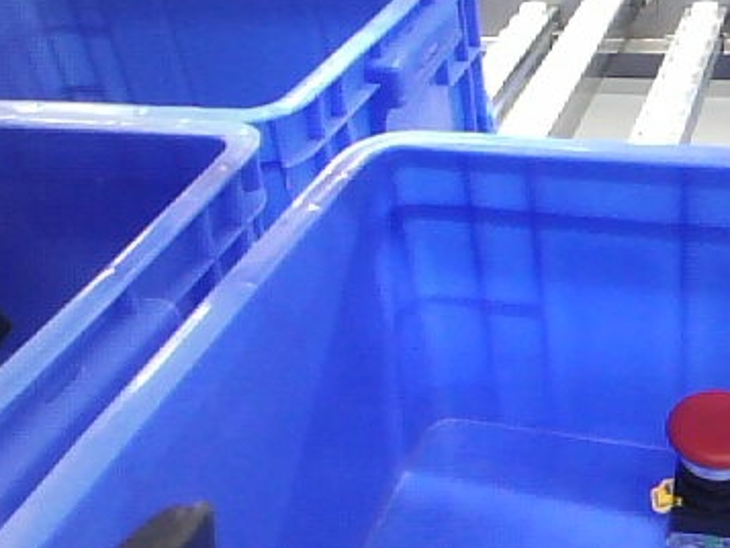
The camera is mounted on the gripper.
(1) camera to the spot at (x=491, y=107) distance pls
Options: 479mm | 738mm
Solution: 738mm
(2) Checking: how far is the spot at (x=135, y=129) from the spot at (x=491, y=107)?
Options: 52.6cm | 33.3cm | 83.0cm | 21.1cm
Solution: 33.3cm
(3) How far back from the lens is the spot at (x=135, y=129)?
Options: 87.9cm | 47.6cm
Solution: 47.6cm
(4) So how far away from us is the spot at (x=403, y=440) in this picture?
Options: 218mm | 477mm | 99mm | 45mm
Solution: 477mm
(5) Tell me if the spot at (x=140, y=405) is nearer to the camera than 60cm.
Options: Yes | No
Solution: Yes
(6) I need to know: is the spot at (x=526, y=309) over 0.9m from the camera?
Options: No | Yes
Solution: No
